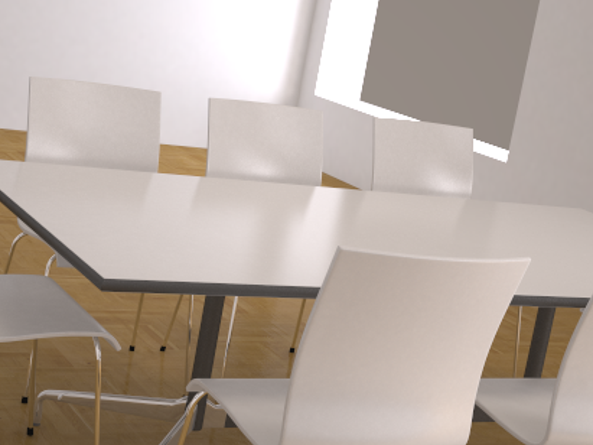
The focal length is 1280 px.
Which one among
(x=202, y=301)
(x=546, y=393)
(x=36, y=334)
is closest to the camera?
(x=36, y=334)

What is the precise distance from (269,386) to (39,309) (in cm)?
64

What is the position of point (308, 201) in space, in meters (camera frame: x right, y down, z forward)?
(0.04, -0.07, 4.02)

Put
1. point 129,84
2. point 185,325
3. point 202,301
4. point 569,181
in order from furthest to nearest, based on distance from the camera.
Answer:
1. point 129,84
2. point 569,181
3. point 202,301
4. point 185,325

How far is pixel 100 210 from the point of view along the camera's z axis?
3.34m

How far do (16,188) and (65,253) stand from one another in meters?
0.59

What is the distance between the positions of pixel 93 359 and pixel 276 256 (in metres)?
1.43

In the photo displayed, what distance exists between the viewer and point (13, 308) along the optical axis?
10.5 ft

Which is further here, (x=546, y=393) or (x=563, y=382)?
(x=546, y=393)

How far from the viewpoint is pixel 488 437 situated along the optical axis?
438cm

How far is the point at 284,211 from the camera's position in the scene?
378cm

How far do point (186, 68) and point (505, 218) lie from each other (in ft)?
17.1

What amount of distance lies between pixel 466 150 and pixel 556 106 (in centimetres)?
234

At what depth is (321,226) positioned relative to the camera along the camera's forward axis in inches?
144

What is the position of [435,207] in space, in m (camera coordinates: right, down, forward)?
(0.47, -0.05, 4.34)

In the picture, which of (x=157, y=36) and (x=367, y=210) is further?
(x=157, y=36)

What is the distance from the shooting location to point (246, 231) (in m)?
3.41

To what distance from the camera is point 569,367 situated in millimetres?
2928

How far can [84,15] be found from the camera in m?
8.76

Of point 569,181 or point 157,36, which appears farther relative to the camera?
point 157,36

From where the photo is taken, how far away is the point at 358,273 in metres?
2.49

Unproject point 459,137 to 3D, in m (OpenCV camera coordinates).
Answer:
(0.65, -0.34, 5.08)

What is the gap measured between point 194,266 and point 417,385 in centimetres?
59
